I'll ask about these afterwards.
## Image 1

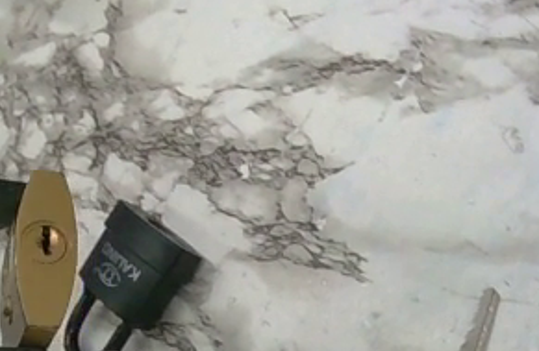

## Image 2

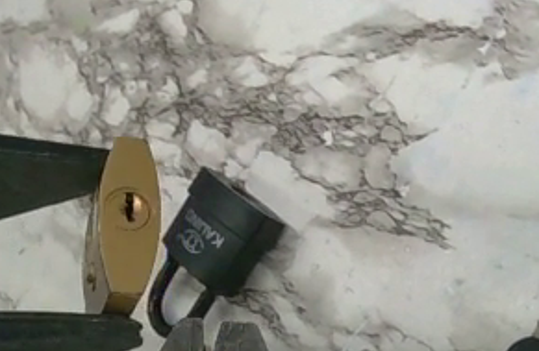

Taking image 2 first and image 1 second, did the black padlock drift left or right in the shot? left
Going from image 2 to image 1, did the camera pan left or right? right
